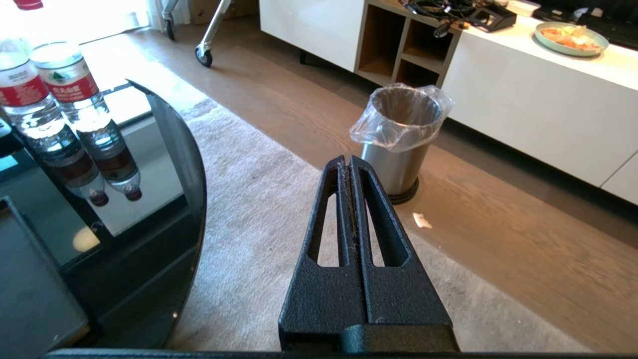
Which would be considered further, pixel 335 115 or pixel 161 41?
pixel 161 41

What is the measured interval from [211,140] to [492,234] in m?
1.010

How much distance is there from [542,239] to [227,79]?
4.593ft

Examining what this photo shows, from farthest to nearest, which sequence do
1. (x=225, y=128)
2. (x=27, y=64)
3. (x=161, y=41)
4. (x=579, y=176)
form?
1. (x=161, y=41)
2. (x=225, y=128)
3. (x=579, y=176)
4. (x=27, y=64)

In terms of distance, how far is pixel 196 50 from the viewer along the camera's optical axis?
1.563m

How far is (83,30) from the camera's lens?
1.776 m

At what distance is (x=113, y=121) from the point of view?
1.812 feet

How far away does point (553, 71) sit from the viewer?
91.2 centimetres

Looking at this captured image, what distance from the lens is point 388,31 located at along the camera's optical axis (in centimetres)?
138.1

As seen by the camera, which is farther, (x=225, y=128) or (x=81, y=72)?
(x=225, y=128)

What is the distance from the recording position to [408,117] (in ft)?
3.301

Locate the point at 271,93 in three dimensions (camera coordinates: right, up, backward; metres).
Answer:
(-0.215, 0.413, -1.460)

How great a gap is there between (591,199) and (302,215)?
3.302 ft

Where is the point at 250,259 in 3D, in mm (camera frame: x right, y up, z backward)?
(-189, -201, -897)

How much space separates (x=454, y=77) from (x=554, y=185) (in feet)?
1.737

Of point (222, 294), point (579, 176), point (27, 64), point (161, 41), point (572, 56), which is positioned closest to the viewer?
point (27, 64)

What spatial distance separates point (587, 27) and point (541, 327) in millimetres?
927

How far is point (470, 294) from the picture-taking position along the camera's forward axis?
34.07 inches

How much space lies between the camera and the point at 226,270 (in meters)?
0.868

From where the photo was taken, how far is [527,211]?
1.072 metres

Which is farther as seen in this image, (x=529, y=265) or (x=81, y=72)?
(x=529, y=265)

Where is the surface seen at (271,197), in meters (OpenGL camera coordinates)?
(-0.154, -0.038, -1.045)

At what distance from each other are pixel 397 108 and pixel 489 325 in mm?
641
